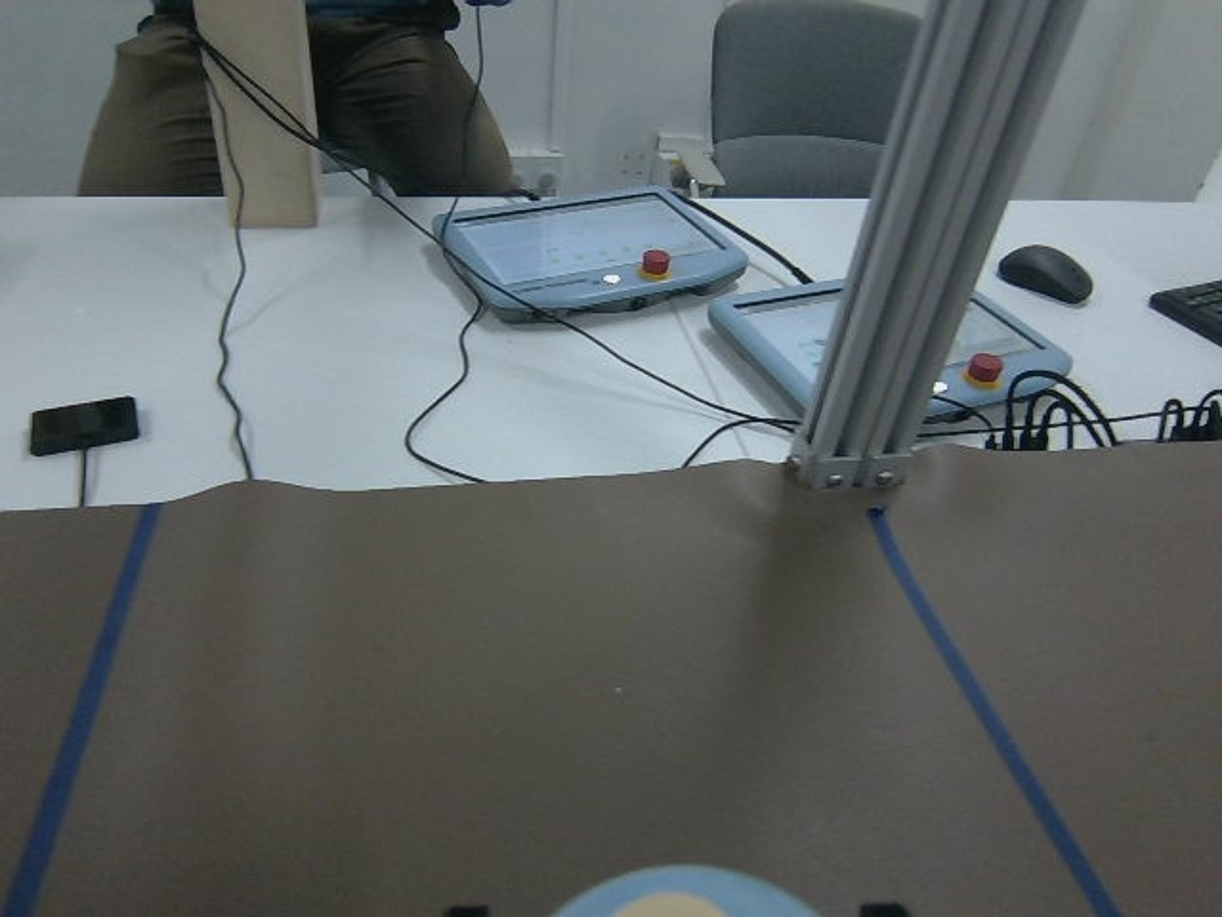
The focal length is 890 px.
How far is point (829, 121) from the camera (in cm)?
171.1
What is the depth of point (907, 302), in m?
0.459
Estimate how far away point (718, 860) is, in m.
0.344
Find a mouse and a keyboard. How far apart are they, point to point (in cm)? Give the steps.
Mouse: pixel (1045, 270), depth ≈ 99.8 cm
Keyboard: pixel (1194, 306), depth ≈ 97.7 cm
Offset across the image ≈ 16.2 cm
Depth offset = 99.8 − 97.7 = 2.1 cm
Total distance = √(offset across the image² + depth offset²) = √(16.2² + 2.1²) = 16.3 cm
